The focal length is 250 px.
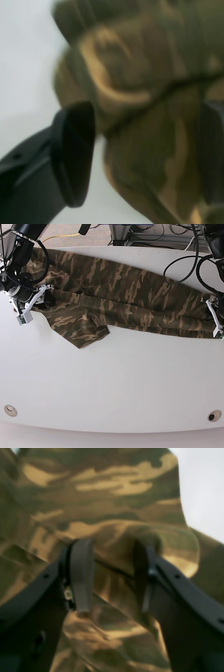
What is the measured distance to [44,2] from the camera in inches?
6.63

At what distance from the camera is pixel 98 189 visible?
0.175 meters

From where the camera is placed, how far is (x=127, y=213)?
17.0cm

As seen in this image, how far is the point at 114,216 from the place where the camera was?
17.4cm

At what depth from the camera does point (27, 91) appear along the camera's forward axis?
0.184 metres

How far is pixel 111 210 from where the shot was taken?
174 millimetres

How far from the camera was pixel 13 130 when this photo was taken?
0.194 m
